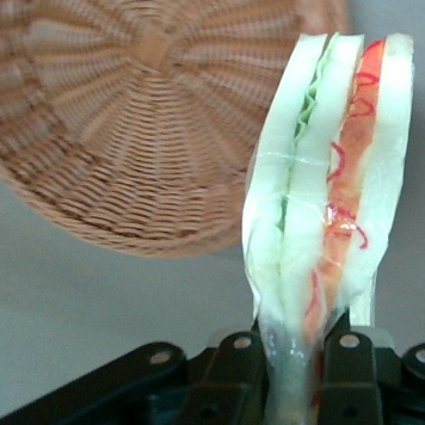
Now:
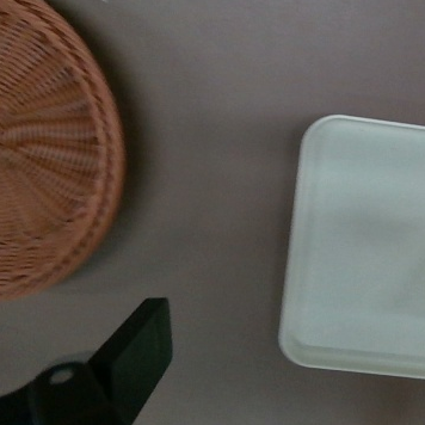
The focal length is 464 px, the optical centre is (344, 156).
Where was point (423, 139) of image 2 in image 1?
out of view
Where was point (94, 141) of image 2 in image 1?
hidden
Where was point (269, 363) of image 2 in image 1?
out of view
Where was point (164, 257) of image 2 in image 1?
hidden
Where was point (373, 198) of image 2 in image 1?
out of view
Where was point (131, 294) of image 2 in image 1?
hidden
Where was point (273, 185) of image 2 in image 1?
out of view
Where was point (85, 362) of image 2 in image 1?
on the gripper
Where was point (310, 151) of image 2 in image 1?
out of view
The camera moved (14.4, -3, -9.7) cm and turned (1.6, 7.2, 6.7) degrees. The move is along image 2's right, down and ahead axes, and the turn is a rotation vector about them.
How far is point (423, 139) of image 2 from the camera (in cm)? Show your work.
In image 1: out of view, so can't triangulate
Estimated depth ≈ 43.7 cm
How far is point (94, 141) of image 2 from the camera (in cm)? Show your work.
In image 1: hidden, so can't triangulate
Estimated depth ≈ 41.8 cm
